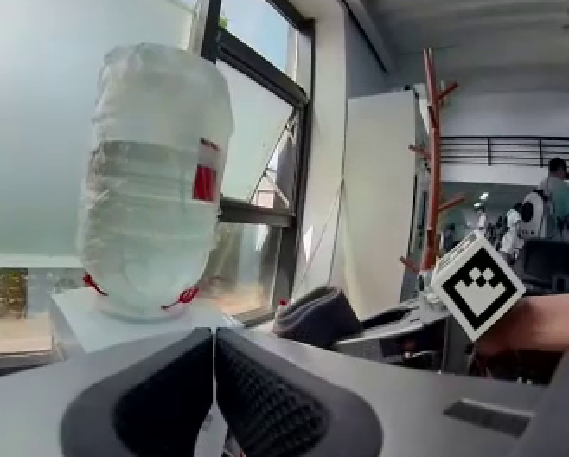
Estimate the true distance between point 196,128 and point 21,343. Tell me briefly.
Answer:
Estimated: 102.7 cm.
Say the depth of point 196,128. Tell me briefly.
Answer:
37.9 cm, roughly.
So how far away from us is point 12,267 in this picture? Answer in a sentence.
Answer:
The depth is 56.4 cm.
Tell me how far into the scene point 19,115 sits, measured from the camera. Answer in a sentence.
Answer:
It's 49.7 cm away.
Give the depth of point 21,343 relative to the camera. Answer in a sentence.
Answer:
I'd say 61.8 cm.
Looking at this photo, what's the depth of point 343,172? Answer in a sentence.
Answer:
It's 160.4 cm away.
